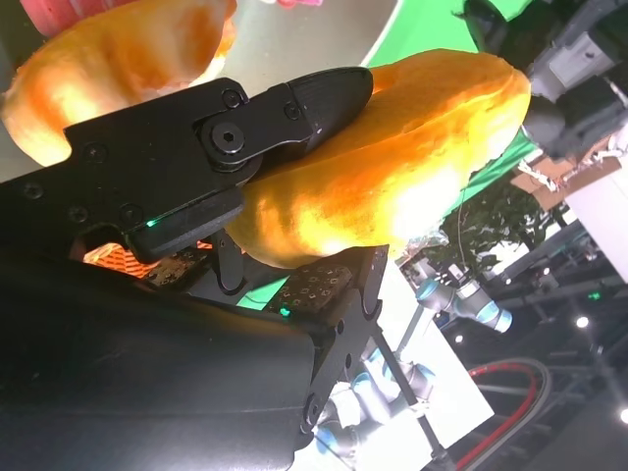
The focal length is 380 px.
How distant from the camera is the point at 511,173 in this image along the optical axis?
2119mm

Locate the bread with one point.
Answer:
(392, 167)

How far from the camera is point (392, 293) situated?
1967mm

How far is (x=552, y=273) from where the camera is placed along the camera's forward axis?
5550mm

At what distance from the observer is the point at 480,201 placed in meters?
4.242

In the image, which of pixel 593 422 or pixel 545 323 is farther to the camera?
pixel 545 323

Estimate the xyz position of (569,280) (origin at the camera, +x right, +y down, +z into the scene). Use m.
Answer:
(3.581, 0.654, 5.400)

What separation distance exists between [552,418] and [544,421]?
95mm

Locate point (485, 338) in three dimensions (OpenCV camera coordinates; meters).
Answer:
(2.595, 1.620, 5.927)

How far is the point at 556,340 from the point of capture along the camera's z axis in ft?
17.200

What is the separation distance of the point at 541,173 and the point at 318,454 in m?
1.818

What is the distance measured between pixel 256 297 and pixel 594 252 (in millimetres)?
5867

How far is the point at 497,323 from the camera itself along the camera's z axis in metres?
1.246

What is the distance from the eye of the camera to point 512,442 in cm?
402.4

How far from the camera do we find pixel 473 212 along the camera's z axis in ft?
14.115

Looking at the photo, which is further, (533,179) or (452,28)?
(533,179)

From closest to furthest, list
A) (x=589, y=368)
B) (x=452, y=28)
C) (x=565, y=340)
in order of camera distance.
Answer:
(x=452, y=28)
(x=589, y=368)
(x=565, y=340)

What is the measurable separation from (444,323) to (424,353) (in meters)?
4.613
